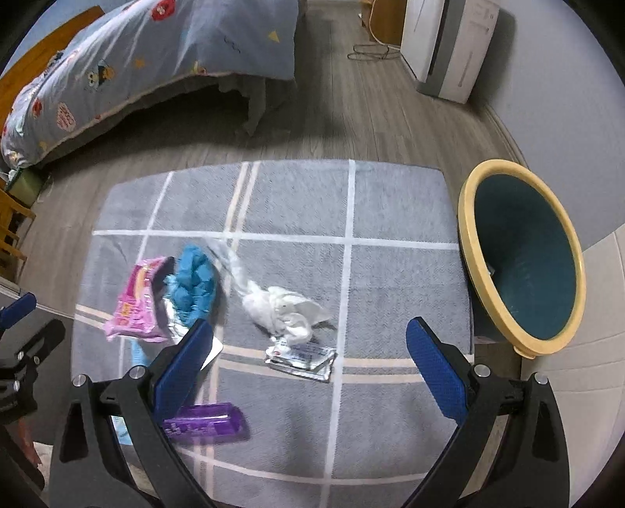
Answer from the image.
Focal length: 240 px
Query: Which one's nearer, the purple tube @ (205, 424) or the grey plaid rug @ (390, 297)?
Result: purple tube
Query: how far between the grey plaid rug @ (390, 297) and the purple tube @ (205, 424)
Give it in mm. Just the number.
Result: 204
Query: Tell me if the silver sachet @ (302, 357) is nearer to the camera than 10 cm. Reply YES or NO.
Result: NO
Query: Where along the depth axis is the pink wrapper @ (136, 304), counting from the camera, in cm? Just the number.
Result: 18.9
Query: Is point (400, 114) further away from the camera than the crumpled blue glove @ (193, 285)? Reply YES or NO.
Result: YES
